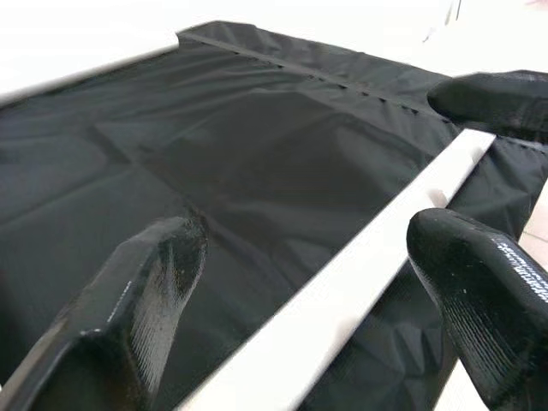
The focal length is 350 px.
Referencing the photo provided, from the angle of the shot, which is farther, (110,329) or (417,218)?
(417,218)

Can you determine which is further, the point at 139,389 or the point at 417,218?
the point at 417,218

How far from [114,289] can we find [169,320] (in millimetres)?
20

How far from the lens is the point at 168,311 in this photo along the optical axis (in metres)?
0.076

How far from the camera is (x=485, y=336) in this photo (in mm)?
68

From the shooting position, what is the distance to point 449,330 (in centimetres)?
8.1

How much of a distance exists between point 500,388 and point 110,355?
0.070m

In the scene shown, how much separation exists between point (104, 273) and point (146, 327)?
0.013m

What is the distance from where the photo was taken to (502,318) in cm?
6.4

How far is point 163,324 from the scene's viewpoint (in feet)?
0.241

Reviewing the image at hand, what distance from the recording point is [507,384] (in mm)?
62

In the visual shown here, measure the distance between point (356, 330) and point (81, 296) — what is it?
0.184 m

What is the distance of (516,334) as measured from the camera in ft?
0.198

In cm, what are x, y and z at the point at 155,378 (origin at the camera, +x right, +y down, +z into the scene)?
(-2.5, 3.5, 7.0)

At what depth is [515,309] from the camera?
0.198 ft

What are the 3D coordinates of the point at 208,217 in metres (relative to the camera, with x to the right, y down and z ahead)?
(-0.053, 0.010, 0.266)

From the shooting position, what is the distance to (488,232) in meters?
0.074

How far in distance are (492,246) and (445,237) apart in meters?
0.012

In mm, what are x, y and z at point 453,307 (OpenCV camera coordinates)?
(40, 24, 79)
